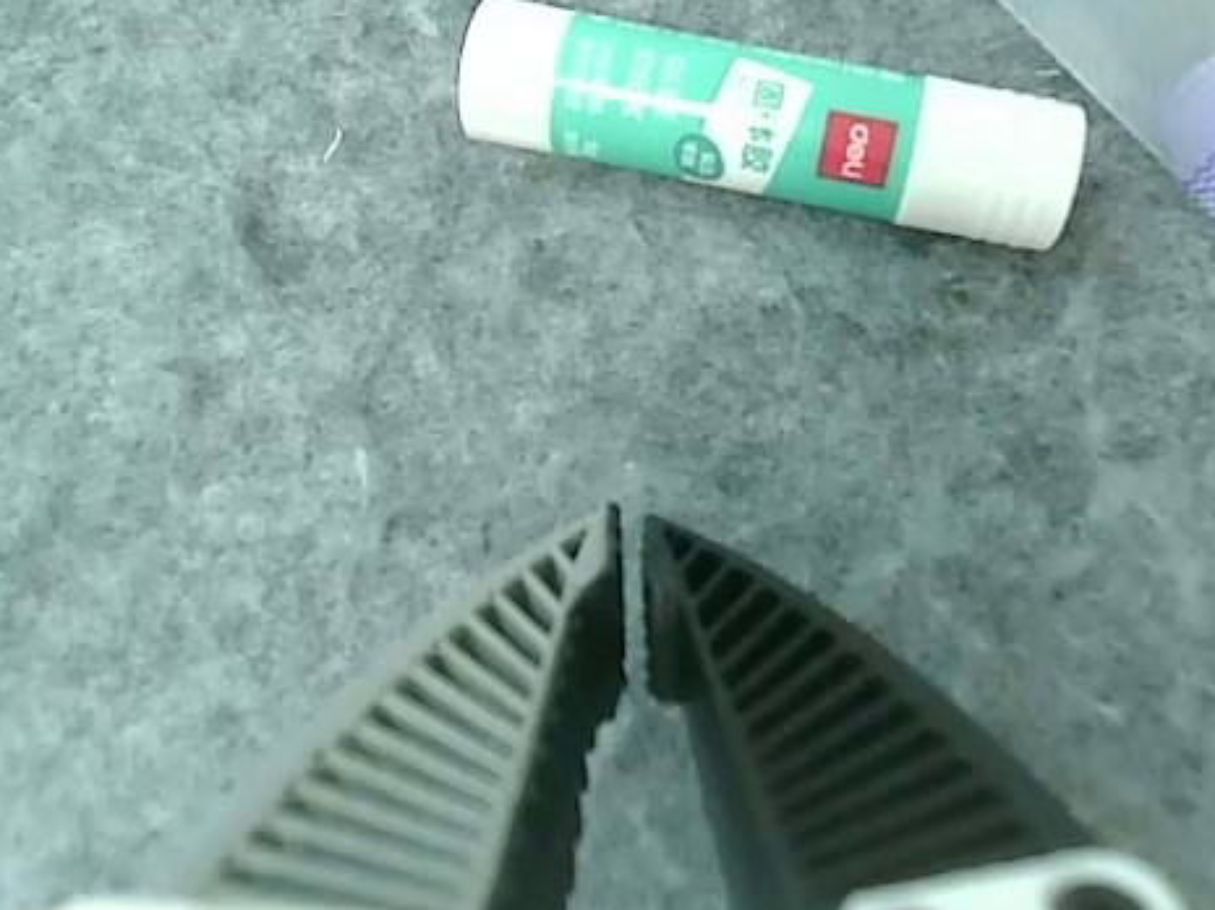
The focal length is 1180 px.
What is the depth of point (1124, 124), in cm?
16.9
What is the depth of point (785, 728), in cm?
9.6
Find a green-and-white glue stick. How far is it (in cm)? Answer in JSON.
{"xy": [921, 152], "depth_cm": 14.9}
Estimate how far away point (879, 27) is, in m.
0.175
